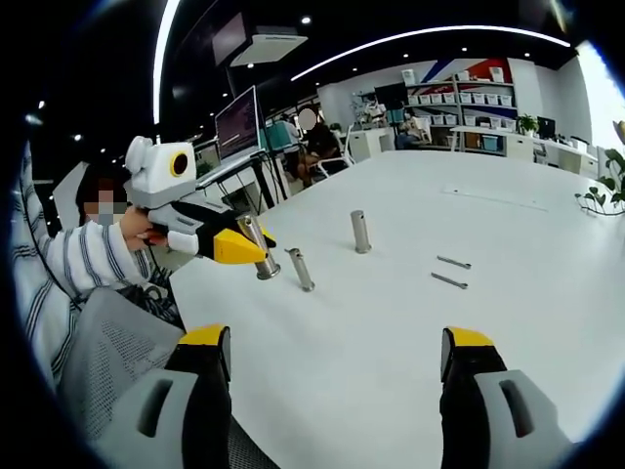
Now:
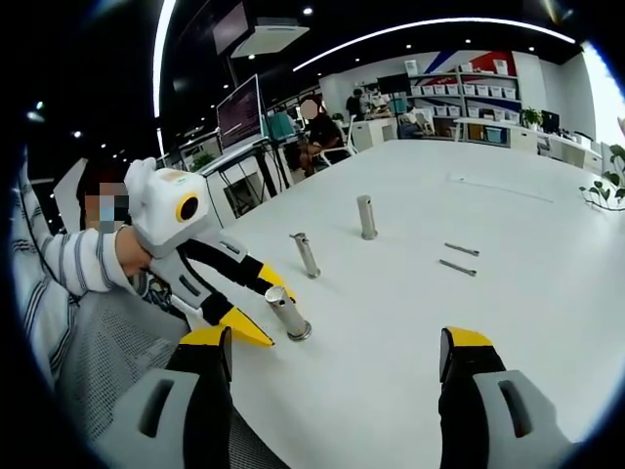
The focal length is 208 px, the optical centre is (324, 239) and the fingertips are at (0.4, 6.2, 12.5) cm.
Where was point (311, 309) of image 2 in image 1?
[306, 321]
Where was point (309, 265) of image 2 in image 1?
[303, 279]
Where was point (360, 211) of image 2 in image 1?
[354, 226]
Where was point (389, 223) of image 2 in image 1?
[383, 236]
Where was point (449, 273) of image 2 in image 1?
[441, 286]
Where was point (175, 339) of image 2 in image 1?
[172, 346]
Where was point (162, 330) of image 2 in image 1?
[160, 337]
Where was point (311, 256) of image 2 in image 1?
[305, 270]
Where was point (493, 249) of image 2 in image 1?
[486, 261]
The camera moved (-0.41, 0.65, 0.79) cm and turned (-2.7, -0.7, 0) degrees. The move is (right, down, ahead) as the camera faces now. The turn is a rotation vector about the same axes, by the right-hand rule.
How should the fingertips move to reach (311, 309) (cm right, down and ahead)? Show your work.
Same point in image 1: (306, 321)
Lens distortion: small
With the camera's turn undone = (306, 321) rotated by (2.7, 0.7, 0) degrees = (309, 310)
Disparity in x = 309 − 311 = -2 px, too small to triangulate
Depth ≈ 22.9 cm
Right of the camera ≈ -1.6 cm
Down from the camera ≈ 8.1 cm
Offset = (right, down, depth) − fingertips = (-1.6, 8.1, 22.9) − (0.4, 6.2, 12.5) = (-2.0, 1.9, 10.4) cm
Between the fingers? no
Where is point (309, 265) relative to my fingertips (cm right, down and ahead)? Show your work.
Same point in image 1: (303, 279)
Lens distortion: small
With the camera's turn undone = (303, 279) rotated by (2.7, 0.7, 0) degrees = (306, 269)
Disparity in y = 269 − 265 = 4 px, too small to triangulate
Depth ≈ 26.1 cm
Right of the camera = (x − centre x) × depth ÷ focal length = (309 − 324) × 26.1 ÷ 208 = -1.9 cm
Down from the camera = (y − centre y) × depth ÷ focal length = (265 − 239) × 26.1 ÷ 208 = 3.3 cm
Offset = (right, down, depth) − fingertips = (-1.9, 3.3, 26.1) − (0.4, 6.2, 12.5) = (-2.3, -2.9, 13.6) cm
Between the fingers? no
